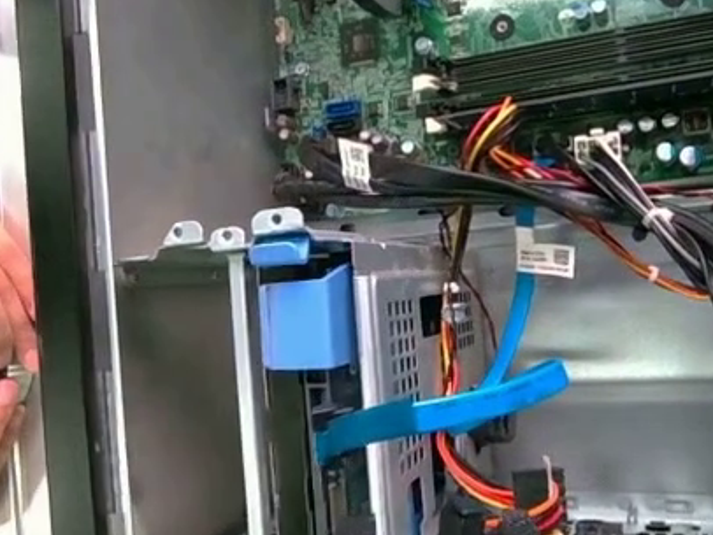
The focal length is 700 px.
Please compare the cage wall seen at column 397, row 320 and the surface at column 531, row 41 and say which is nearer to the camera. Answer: the cage wall seen at column 397, row 320
